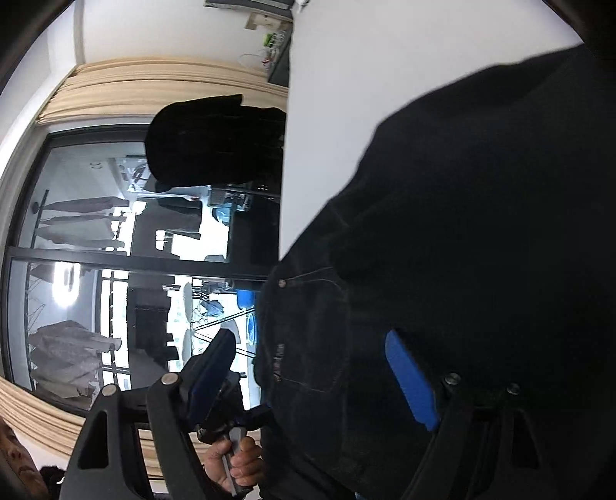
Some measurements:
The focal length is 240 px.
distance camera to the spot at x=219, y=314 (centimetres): 250
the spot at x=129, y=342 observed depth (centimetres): 189
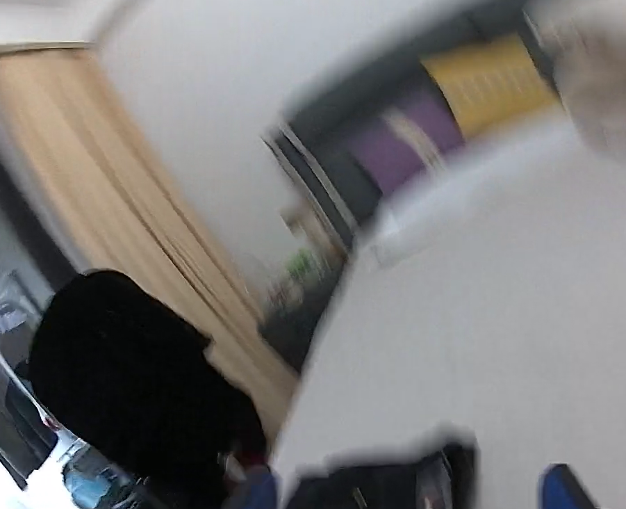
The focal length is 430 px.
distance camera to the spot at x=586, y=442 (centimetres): 29
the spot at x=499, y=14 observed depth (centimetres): 156
